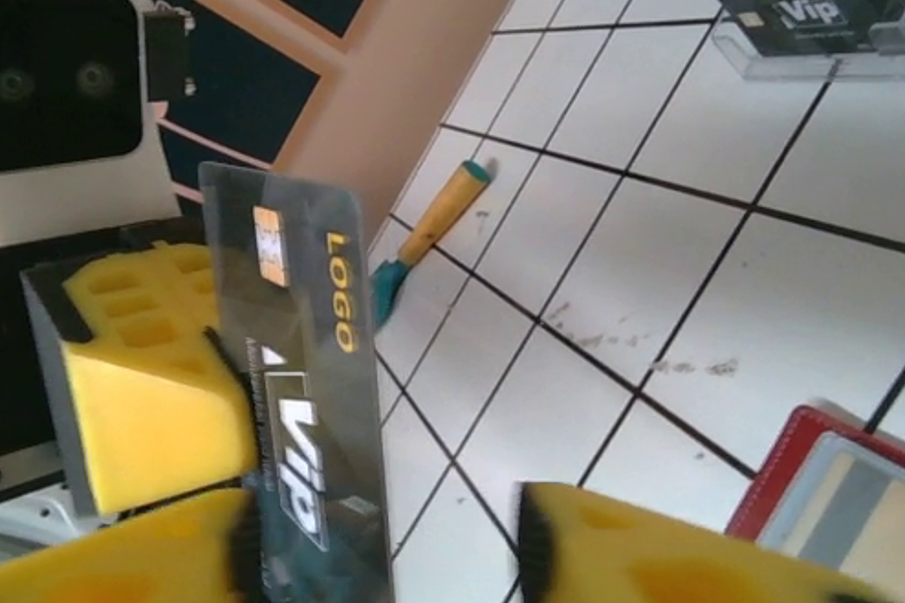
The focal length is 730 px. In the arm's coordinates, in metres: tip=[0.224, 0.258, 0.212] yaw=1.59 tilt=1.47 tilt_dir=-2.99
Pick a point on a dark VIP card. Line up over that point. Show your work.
Dark VIP card: at (303, 416)
Going straight down, the gripper lands at: (389, 524)
Offset right in the image ≈ -0.008 m
Offset up in the image ≈ 0.018 m
Image right, in the arm's axes = (cos(yaw), sin(yaw)) = (cos(1.59), sin(1.59)) = (-0.019, 1.000)
Image up, in the arm's axes = (-sin(yaw), cos(yaw)) = (-1.000, -0.019)
Move = offset right × image right + offset up × image up = -0.008 × (-0.019, 1.000) + 0.018 × (-1.000, -0.019) = (-0.018, -0.008) m
Target = tip + move = (0.224, 0.258) + (-0.018, -0.008) = (0.206, 0.250) m
Distance to move = √((-0.018)² + (-0.008)²) = 0.01970 m
Already lined up (within 0.02 m)? 0.01970 < 0.02, so yes
